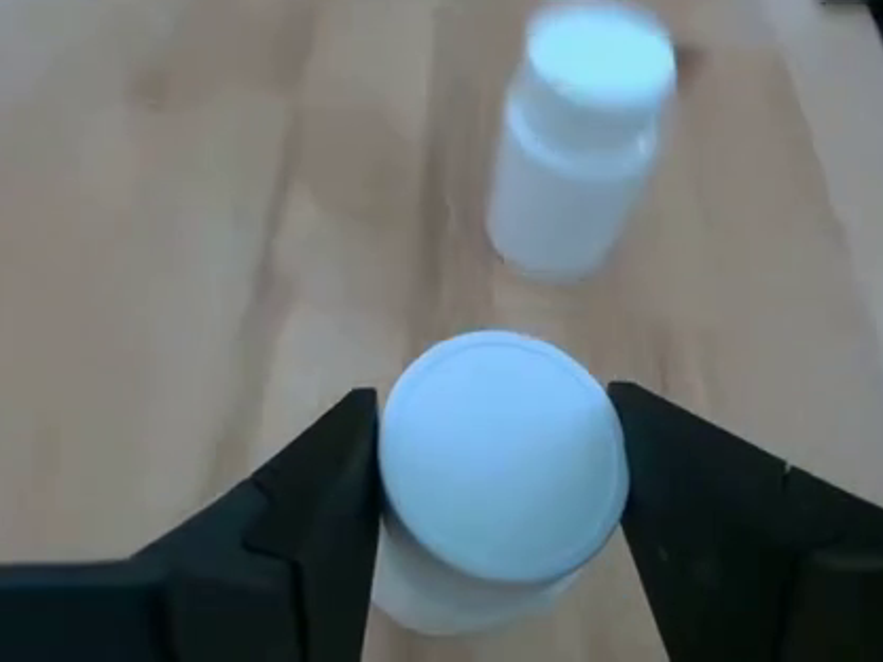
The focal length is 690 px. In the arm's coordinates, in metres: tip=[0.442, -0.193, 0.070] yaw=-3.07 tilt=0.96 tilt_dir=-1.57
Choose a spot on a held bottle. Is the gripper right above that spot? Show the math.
Held bottle: pixel (498, 455)
Spot straight below the gripper: (488, 406)
Offset right in the picture ~ -0.001 m
Offset up in the picture ~ -0.011 m
Picture right, in the arm's axes = (cos(yaw), sin(yaw)) = (cos(-3.07), sin(-3.07)) = (-0.997, -0.072)
Picture up, in the arm's axes = (-sin(yaw), cos(yaw)) = (0.072, -0.997)
Move = offset right * picture right + offset up * picture up = -0.001 * (-0.997, -0.072) + (-0.011) * (0.072, -0.997) = (0.000, 0.011) m
Target = tip + move = (0.442, -0.193) + (0.000, 0.011) = (0.442, -0.182) m
Distance to move = sqrt(0.000**2 + 0.011**2) = 0.011 m
Lined up (within 0.02 m)? 0.011 < 0.02, so yes
